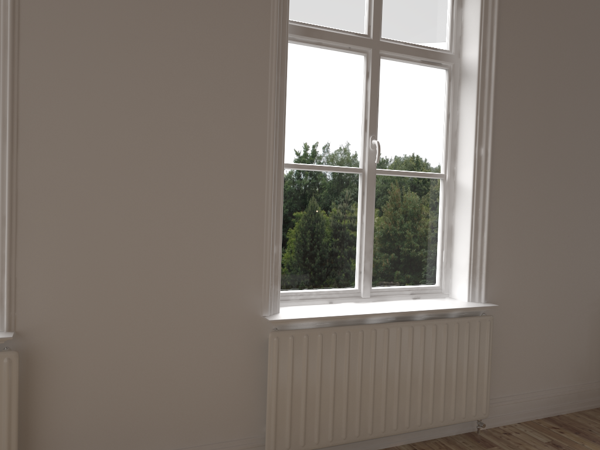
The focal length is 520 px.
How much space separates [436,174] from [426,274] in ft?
1.77

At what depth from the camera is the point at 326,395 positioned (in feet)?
7.44

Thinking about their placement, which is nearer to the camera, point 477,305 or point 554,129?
point 477,305

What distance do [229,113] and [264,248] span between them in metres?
0.57

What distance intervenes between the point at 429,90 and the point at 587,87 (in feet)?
3.16

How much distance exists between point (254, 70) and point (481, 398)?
76.5 inches

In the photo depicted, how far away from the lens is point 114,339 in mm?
1969

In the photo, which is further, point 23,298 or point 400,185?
point 400,185

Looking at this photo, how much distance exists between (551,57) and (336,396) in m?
2.12

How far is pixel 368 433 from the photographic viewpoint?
2.36 m

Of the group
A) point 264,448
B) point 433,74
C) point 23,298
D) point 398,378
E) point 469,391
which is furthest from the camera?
point 433,74

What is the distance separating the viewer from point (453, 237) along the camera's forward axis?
111 inches

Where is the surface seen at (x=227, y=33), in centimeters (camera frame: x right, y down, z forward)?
(-29, -77, 209)

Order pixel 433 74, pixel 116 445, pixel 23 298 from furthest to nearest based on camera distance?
1. pixel 433 74
2. pixel 116 445
3. pixel 23 298

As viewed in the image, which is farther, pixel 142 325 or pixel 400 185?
pixel 400 185

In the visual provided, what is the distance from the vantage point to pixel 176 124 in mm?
2026

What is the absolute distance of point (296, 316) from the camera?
7.26 ft

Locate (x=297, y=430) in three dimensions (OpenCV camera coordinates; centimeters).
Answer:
(-1, 88, 222)

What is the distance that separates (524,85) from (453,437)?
6.11 feet

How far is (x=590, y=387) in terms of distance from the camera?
10.1 ft

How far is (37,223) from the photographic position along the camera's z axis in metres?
1.84

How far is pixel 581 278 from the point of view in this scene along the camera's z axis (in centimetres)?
301

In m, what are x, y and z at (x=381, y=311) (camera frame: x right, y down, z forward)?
(0.37, 0.40, 2.39)
